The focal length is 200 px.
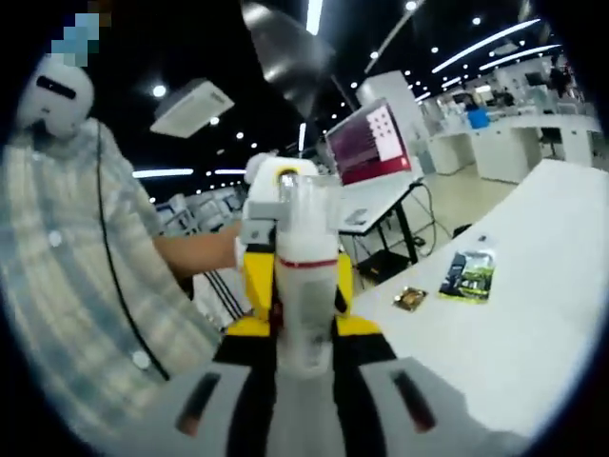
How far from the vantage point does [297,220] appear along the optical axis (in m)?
0.084

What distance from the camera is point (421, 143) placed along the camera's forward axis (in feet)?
10.581

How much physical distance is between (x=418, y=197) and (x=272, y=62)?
1822 mm

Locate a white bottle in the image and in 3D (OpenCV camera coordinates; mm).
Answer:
(305,286), at (1, 27, 87)

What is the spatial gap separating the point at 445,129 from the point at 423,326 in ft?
11.596

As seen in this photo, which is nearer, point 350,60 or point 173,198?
point 350,60

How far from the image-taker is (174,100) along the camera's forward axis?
1596 millimetres

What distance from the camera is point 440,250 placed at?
1.407 ft

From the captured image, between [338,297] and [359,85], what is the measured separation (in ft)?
17.564

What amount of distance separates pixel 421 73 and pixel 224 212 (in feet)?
21.928

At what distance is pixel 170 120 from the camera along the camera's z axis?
1815mm

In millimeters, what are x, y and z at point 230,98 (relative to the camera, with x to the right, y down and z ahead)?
(-1011, -1757, 2179)

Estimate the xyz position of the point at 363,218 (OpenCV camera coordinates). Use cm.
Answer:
(12.9, -1.9, 42.1)

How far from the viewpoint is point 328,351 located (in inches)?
3.69

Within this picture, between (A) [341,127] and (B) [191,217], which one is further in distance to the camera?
(B) [191,217]

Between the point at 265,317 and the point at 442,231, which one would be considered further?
the point at 442,231

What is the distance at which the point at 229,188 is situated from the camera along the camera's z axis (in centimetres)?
519.2

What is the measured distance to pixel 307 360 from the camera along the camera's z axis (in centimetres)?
9.2
